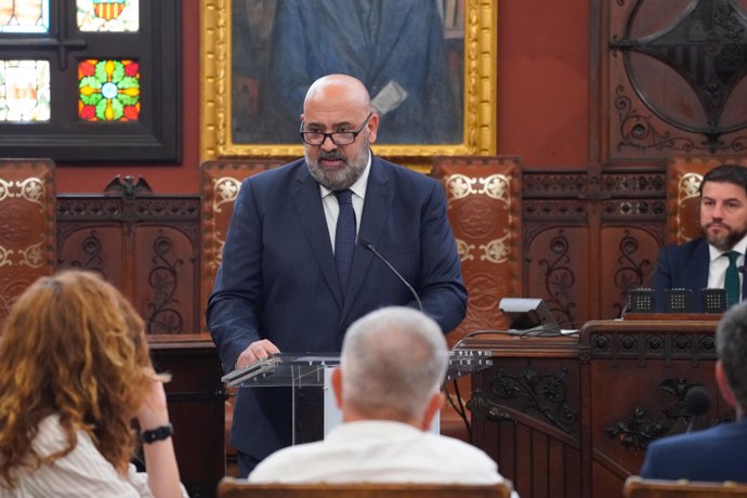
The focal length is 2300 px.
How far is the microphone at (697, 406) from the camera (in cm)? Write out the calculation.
Opposite edges: (688, 389), (692, 431)
Real size across the view ≈ 9.5 cm
Size in pixels = sqrt((692 - 688)^2 + (431 - 389)^2) = 42 px
Depth = focal length * real size / size in pixels = 2300 * 9.5 / 42 = 520.2 cm
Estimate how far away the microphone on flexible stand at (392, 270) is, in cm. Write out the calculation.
Opposite edges: (364, 241), (424, 310)
Real size across the view ≈ 25.3 cm
Size in pixels = sqrt((424 - 364)^2 + (310 - 241)^2) = 91 px
Depth = focal length * real size / size in pixels = 2300 * 25.3 / 91 = 639.5 cm
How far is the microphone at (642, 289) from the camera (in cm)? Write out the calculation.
Opposite edges: (657, 265), (619, 316)
Real size across the view ≈ 23.2 cm
Size in pixels = sqrt((657 - 619)^2 + (316 - 265)^2) = 64 px
Depth = focal length * real size / size in pixels = 2300 * 23.2 / 64 = 833.8 cm
